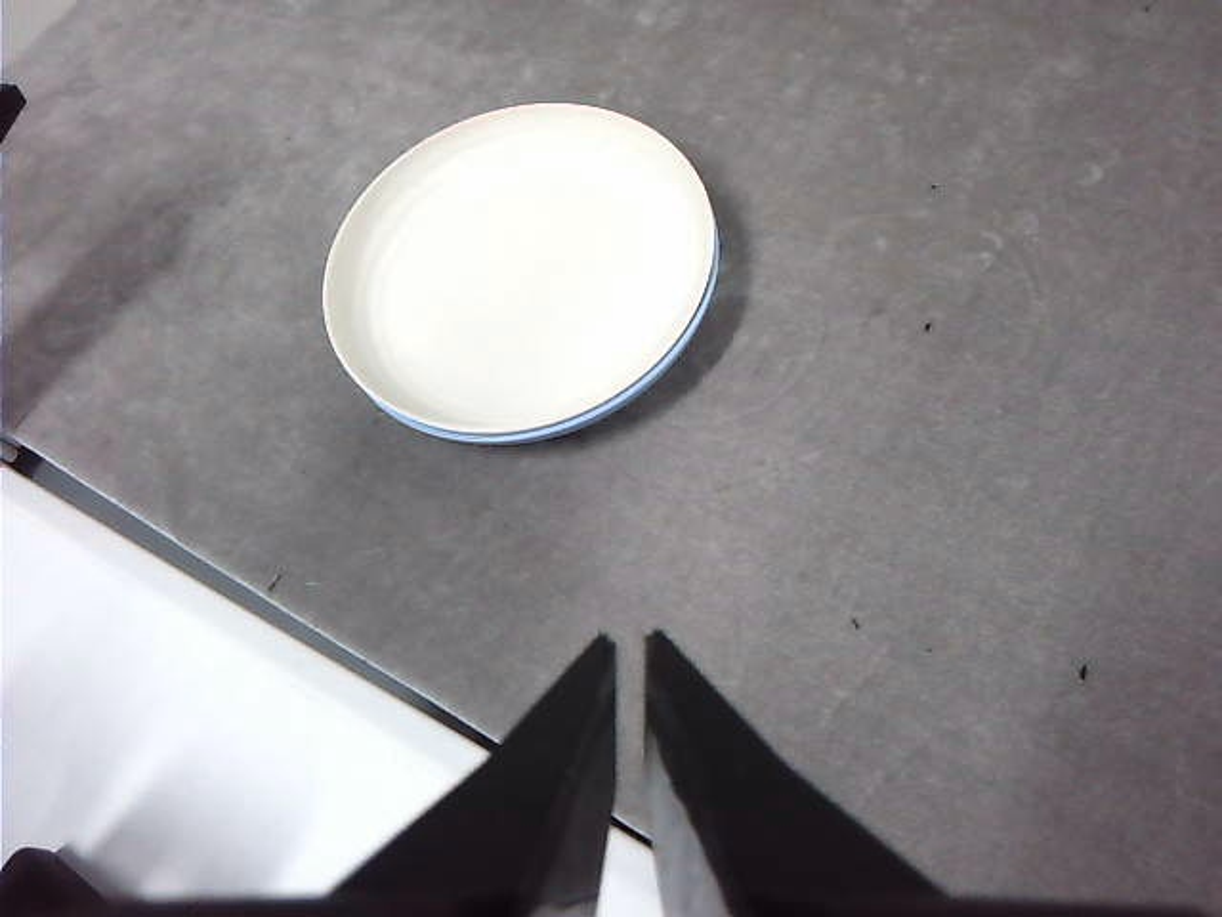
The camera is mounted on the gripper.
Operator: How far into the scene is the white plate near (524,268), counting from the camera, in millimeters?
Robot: about 461 millimeters
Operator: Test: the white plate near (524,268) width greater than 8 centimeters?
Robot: yes
